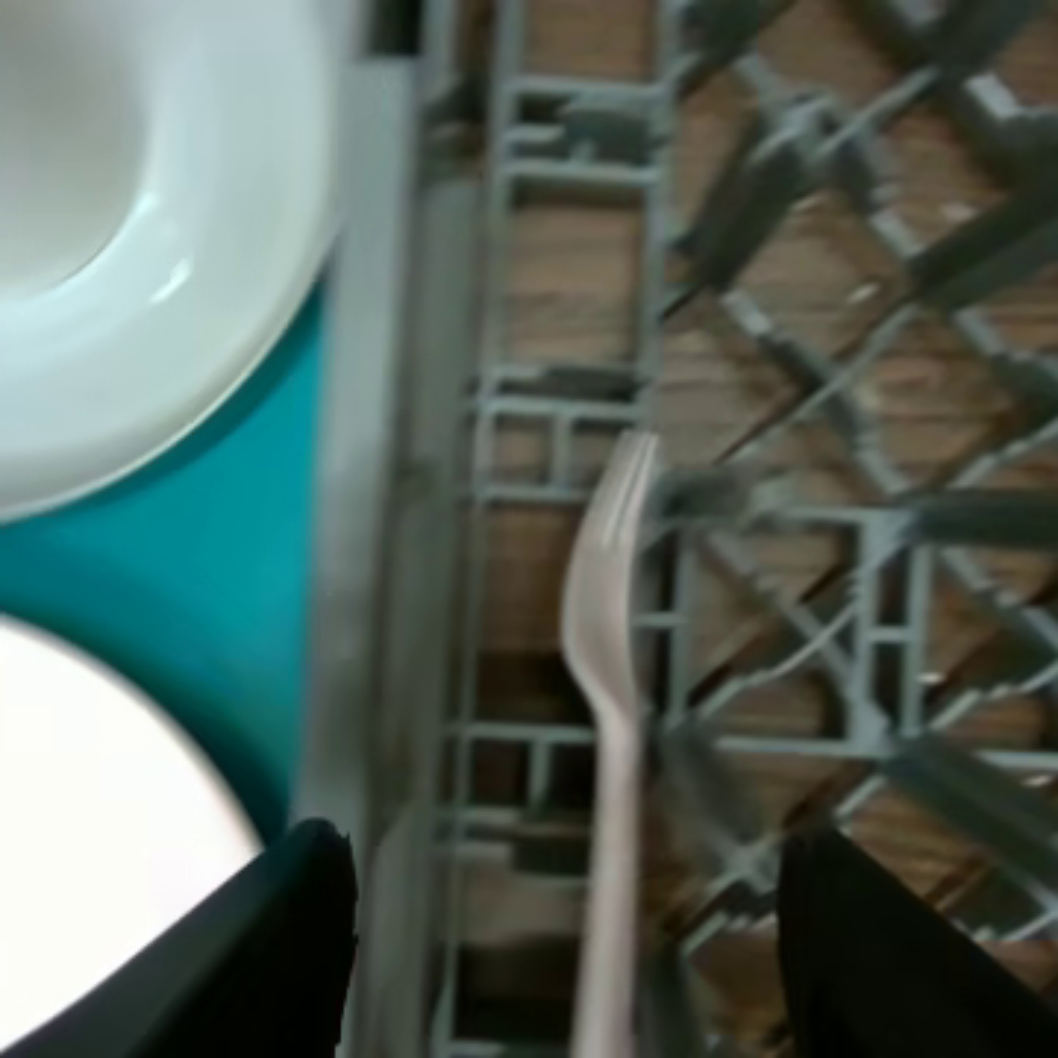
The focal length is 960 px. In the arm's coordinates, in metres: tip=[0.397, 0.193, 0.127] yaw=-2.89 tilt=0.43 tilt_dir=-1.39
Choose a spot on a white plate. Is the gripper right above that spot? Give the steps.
White plate: at (51, 833)
Going straight down, the gripper lands at: (546, 676)
Gap right in the image ≈ -0.113 m
Gap up in the image ≈ -0.037 m
Image right, in the arm's axes = (cos(yaw), sin(yaw)) = (cos(-2.89), sin(-2.89)) = (-0.969, -0.249)
Image up, in the arm's axes = (-sin(yaw), cos(yaw)) = (0.249, -0.969)
Move = gap right × image right + gap up × image up = -0.113 × (-0.969, -0.249) + (-0.037) × (0.249, -0.969) = (0.100, 0.064) m
Goal = tip + move = (0.397, 0.193) + (0.100, 0.064) = (0.497, 0.257) m
Distance to move = √(0.100² + 0.064²) = 0.119 m
Lined up (within 0.02 m)? 0.119 ≥ 0.02, so no
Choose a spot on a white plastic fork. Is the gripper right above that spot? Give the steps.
White plastic fork: at (601, 630)
Going straight down, the gripper lands at: (546, 676)
Gap right in the image ≈ 0.011 m
Gap up in the image ≈ 0.014 m
Image right, in the arm's axes = (cos(yaw), sin(yaw)) = (cos(-2.89), sin(-2.89)) = (-0.969, -0.249)
Image up, in the arm's axes = (-sin(yaw), cos(yaw)) = (0.249, -0.969)
Move = gap right × image right + gap up × image up = 0.011 × (-0.969, -0.249) + 0.014 × (0.249, -0.969) = (-0.007, -0.016) m
Goal = tip + move = (0.397, 0.193) + (-0.007, -0.016) = (0.390, 0.177) m
Distance to move = √((-0.007)² + (-0.016)²) = 0.017 m
Lined up (within 0.02 m)? 0.017 < 0.02, so yes
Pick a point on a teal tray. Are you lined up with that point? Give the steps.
Teal tray: at (163, 571)
Going straight down, the gripper lands at: (546, 676)
Gap right in the image ≈ -0.089 m
Gap up in the image ≈ 0.023 m
Image right, in the arm's axes = (cos(yaw), sin(yaw)) = (cos(-2.89), sin(-2.89)) = (-0.969, -0.249)
Image up, in the arm's axes = (-sin(yaw), cos(yaw)) = (0.249, -0.969)
Move = gap right × image right + gap up × image up = -0.089 × (-0.969, -0.249) + 0.023 × (0.249, -0.969) = (0.092, 0.000) m
Goal = tip + move = (0.397, 0.193) + (0.092, 0.000) = (0.489, 0.193) m
Distance to move = √(0.092² + 0.000²) = 0.092 m
Lined up (within 0.02 m)? 0.092 ≥ 0.02, so no
